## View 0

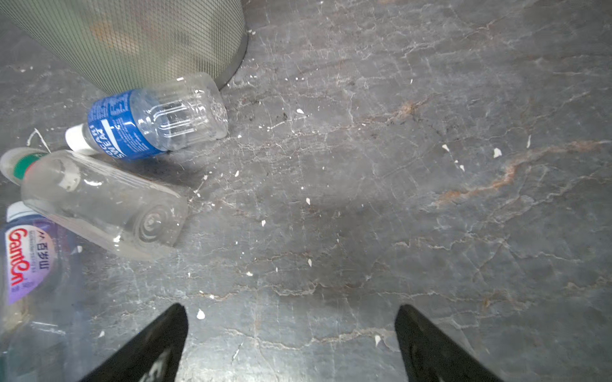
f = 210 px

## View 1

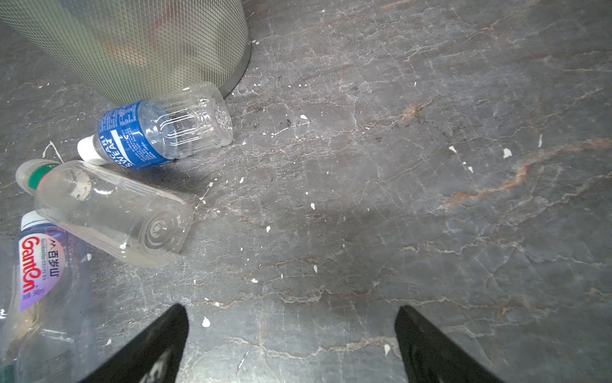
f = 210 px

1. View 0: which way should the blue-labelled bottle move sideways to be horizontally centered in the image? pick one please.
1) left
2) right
2
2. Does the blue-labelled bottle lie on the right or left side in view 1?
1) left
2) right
1
